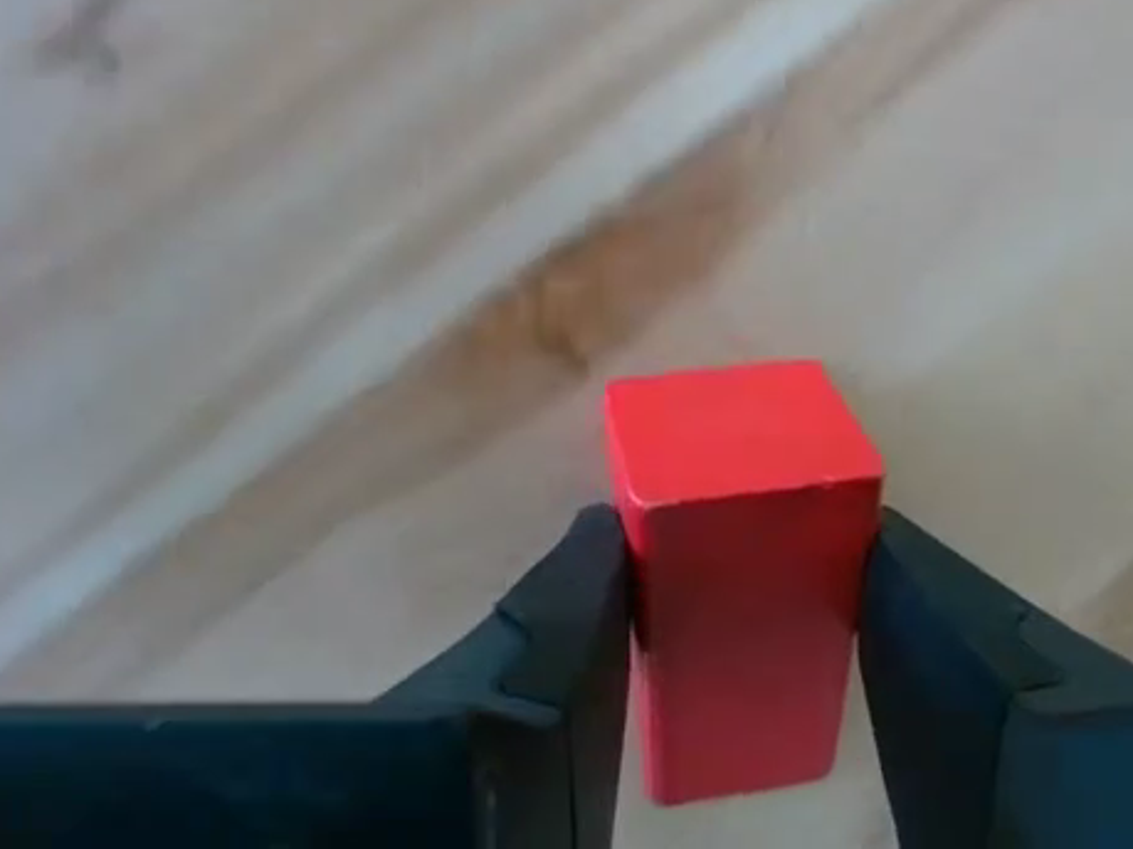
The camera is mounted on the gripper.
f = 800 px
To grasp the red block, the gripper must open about 2.7 centimetres.
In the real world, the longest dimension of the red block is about 6.0 centimetres.
